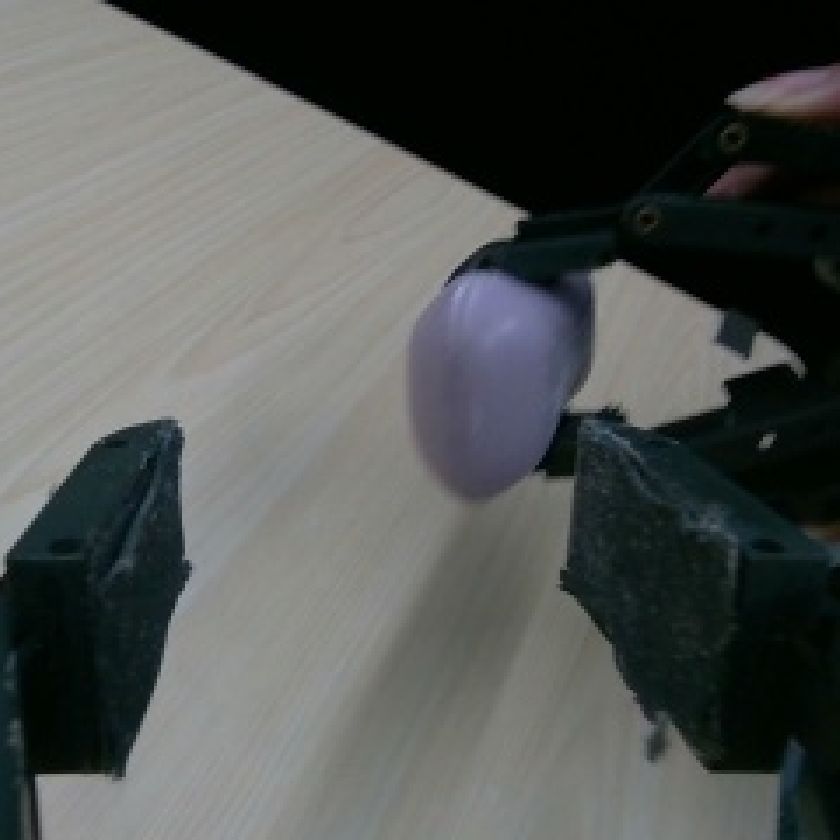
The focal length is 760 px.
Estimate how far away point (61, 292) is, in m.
0.328
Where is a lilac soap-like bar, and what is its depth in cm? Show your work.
Pixel: (502, 334)
Edges: (495, 496), (504, 276)
Apparent span = √((504 - 495)² + (496 - 276)²) = 220 px
Real span ≈ 5.0 cm
Depth = focal length × real span / apparent span = 760 × 5.0 / 220 = 17.3 cm
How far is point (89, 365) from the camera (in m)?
0.300
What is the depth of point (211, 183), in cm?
42.6
